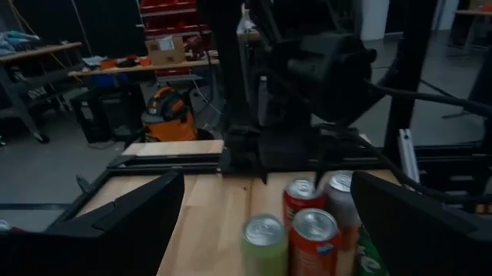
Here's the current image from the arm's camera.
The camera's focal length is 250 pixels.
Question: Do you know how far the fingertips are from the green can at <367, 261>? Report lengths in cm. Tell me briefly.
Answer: Close to 26.8 centimetres.

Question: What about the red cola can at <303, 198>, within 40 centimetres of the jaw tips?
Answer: Yep.

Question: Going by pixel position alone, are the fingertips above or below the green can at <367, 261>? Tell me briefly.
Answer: The fingertips appear above the green can at <367, 261> in the 2D image.

